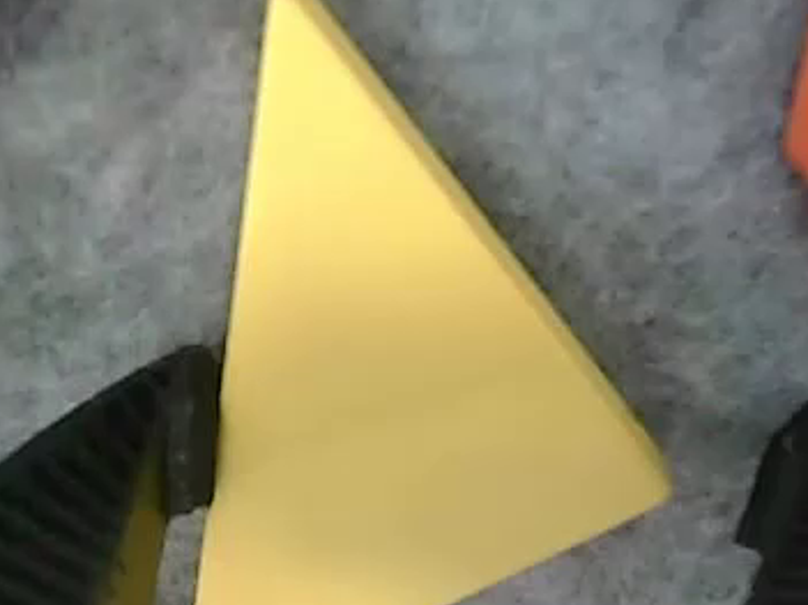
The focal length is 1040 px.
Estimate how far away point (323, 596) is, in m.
0.125
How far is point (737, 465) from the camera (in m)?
0.129
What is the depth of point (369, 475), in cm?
11.7
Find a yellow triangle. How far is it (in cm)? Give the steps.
Position in the image: (427, 435)
Endpoints: (229, 344), (615, 391)
Size in the image = sqrt((615 - 229)^2 + (391 - 344)^2) = 389 px
Real size ≈ 4.2 cm
Distance from the camera = focal length * real size / size in the image = 1040 * 4.2 / 389 = 11.2 cm
